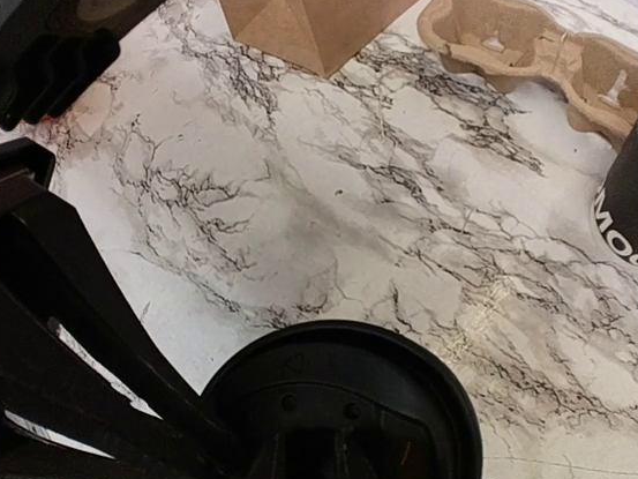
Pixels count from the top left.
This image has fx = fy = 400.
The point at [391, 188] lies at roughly 25.8cm from the camera.
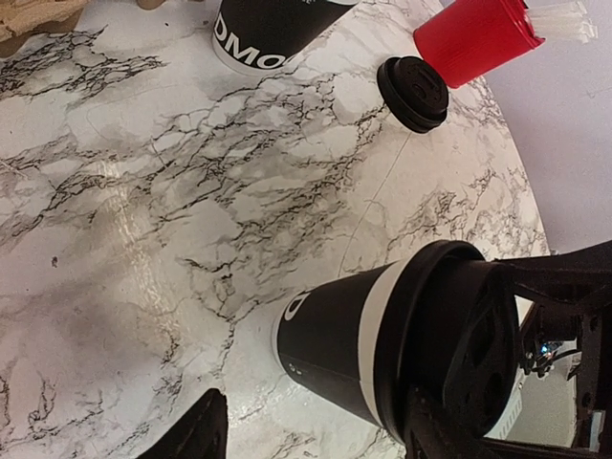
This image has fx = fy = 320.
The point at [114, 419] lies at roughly 13.0cm from the camera.
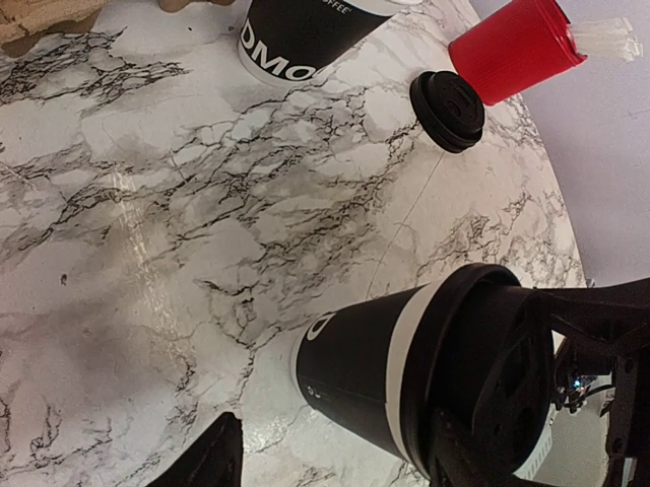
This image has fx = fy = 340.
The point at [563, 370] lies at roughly 38.3cm from the camera.
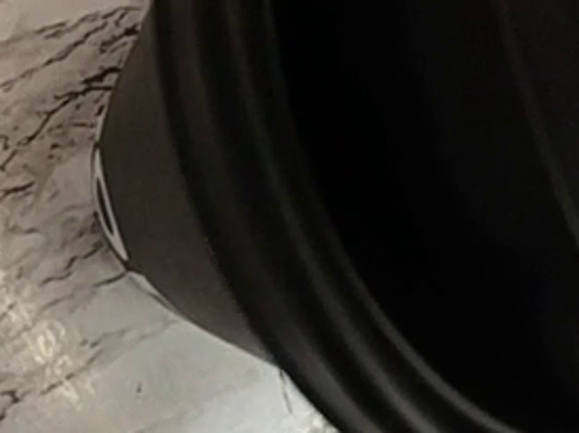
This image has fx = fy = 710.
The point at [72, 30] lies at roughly 14.2cm from the camera.
